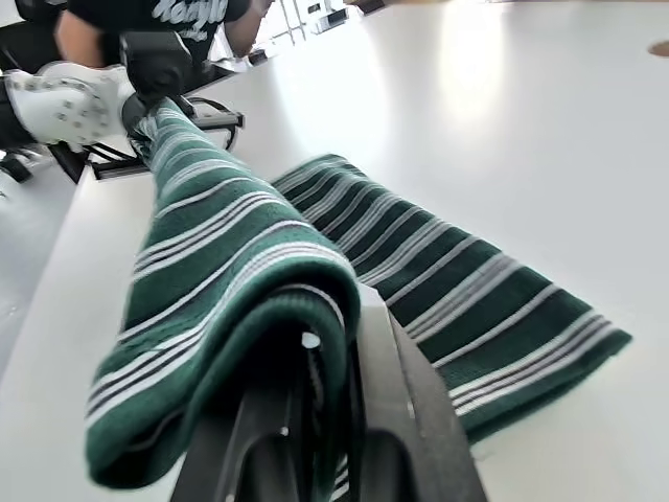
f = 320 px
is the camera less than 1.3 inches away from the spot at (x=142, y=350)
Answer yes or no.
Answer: No.
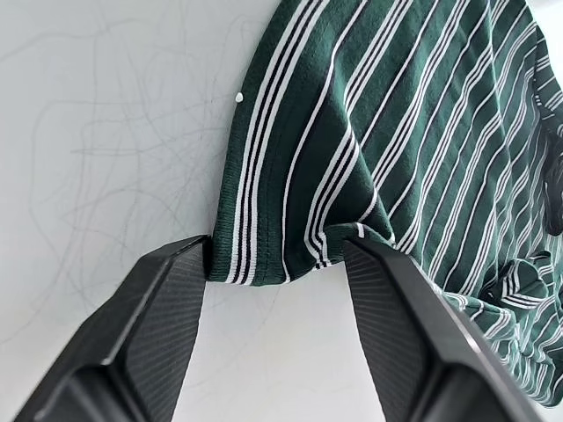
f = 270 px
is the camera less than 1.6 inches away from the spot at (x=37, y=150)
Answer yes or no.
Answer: No.
